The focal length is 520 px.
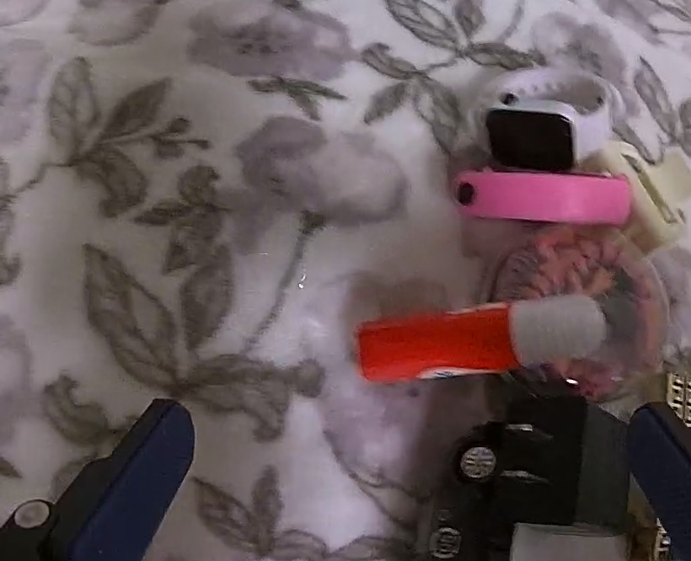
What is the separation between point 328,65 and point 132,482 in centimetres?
18.4

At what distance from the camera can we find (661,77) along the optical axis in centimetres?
24.3

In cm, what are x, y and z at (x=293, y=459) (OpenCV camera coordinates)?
(-1.8, 5.7, 15.9)

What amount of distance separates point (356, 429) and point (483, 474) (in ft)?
0.148

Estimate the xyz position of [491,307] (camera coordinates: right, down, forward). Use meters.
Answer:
(0.041, 0.008, 0.142)

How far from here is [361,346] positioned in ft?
0.522

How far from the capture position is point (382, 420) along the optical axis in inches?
6.57

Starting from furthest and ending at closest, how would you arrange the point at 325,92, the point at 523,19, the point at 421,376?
the point at 523,19 > the point at 325,92 > the point at 421,376

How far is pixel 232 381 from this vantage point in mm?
165

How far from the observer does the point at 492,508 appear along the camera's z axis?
5.30 inches

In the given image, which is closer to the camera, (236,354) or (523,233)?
(236,354)

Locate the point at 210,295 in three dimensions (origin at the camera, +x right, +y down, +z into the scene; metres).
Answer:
(-0.046, 0.005, 0.173)

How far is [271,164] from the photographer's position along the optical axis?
192mm

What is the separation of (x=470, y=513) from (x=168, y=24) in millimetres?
230

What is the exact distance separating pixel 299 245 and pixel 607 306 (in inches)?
4.37

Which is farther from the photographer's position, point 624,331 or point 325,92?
point 325,92

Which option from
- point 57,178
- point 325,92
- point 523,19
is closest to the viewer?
point 57,178

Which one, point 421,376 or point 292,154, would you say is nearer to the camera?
point 421,376

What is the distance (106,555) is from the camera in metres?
0.072

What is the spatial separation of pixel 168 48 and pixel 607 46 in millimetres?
231

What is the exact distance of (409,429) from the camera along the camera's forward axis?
16.7cm

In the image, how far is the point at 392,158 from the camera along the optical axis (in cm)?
20.0

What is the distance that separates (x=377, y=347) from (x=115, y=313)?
90 millimetres
